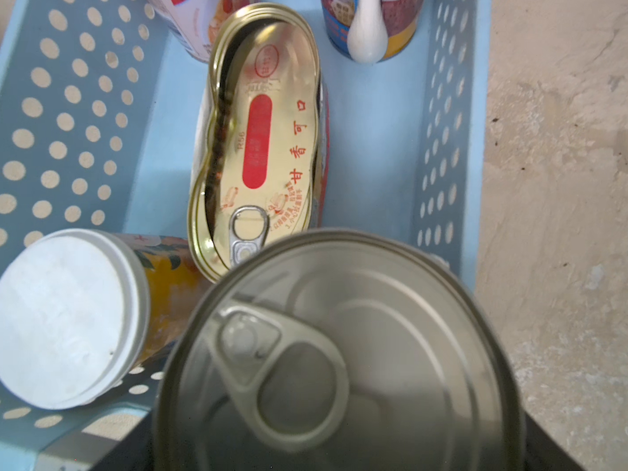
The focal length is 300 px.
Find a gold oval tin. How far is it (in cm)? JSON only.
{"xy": [261, 138], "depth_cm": 16.6}
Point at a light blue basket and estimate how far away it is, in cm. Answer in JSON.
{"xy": [70, 114], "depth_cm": 16.4}
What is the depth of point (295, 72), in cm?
17.0
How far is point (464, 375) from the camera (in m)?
0.066
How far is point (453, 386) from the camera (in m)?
0.065
